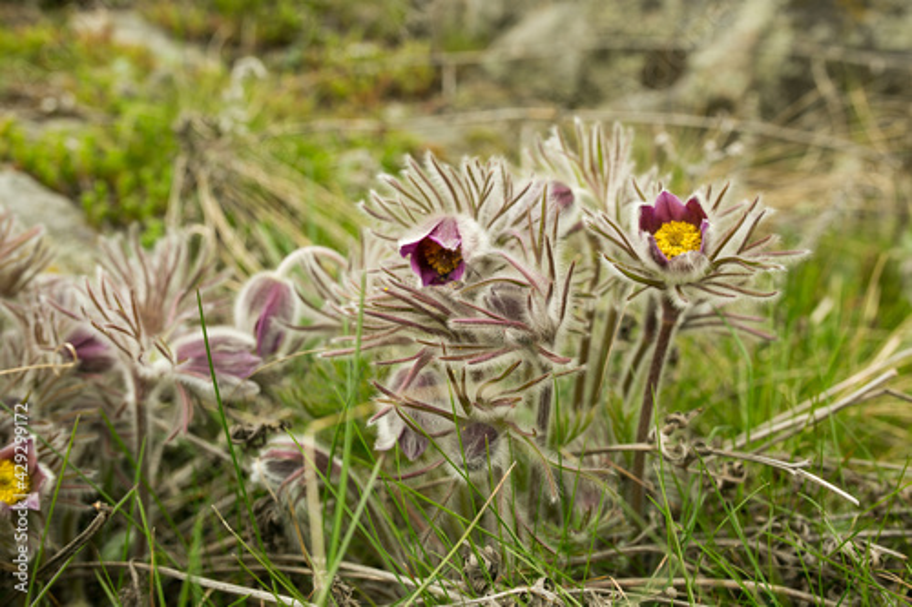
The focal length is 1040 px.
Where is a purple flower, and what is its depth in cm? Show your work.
Position in the image: (267, 310)
Opposite edges: (267, 274), (267, 356)
Apparent span = 356 - 274 = 82 px
Real span: about 3.5 cm
Distance from the camera = focal length * real span / apparent span = 1040 * 3.5 / 82 = 44.4 cm
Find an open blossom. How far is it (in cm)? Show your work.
Position in the image: (692, 250)
Opposite edges: (590, 228), (803, 254)
Apparent span = sqrt((803 - 590)^2 + (254 - 228)^2) = 215 px
Real span: about 7.4 cm
Distance from the camera = focal length * real span / apparent span = 1040 * 7.4 / 215 = 35.8 cm
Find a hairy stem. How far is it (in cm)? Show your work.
Position in the image: (650, 400)
Opposite edges: (633, 511), (668, 299)
Apparent span = sqrt((668 - 633)^2 + (511 - 299)^2) = 215 px
Real span: about 7.9 cm
Distance from the camera = focal length * real span / apparent span = 1040 * 7.9 / 215 = 38.2 cm
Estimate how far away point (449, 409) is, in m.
0.377
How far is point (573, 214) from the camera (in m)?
0.404
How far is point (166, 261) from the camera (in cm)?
44.2
